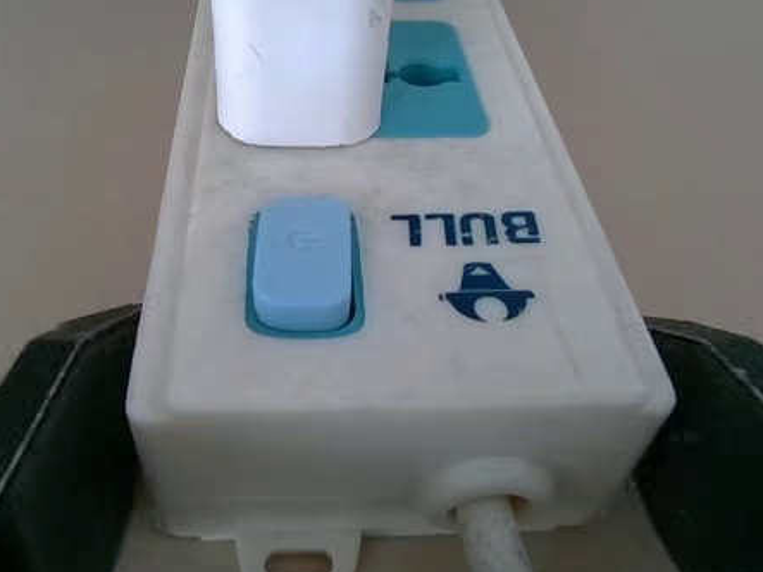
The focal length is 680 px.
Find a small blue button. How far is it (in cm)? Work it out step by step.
Pixel: (300, 286)
Opposite edges: (254, 264), (352, 264)
Apparent span = 352 - 254 = 98 px
True span ~ 1.1 cm
Depth = focal length * true span / apparent span = 680 * 1.1 / 98 = 7.6 cm
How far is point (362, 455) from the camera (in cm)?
7.1
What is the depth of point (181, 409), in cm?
6.5
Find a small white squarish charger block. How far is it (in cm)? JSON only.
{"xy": [488, 366], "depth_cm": 6.9}
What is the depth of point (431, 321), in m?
0.073
